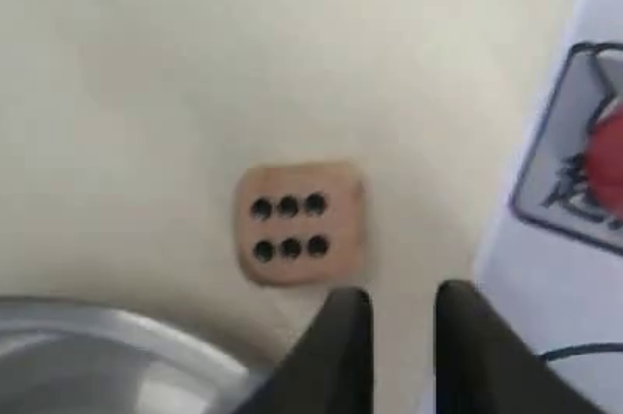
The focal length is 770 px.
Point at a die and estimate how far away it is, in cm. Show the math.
Location: (299, 212)
Edges: (299, 164), (299, 284)
Size in the image = 284 - 164 = 120 px
Physical size ≈ 2.9 cm
Distance from the camera = focal length * physical size / size in the image = 770 * 2.9 / 120 = 18.6 cm
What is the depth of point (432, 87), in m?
0.21
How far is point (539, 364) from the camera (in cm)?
9.0
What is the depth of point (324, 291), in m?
0.21
